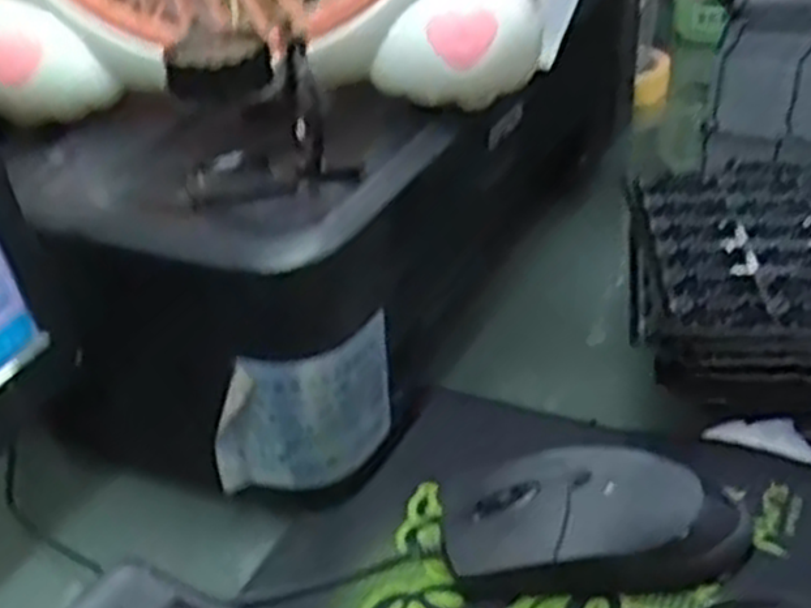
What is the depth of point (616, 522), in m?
0.37
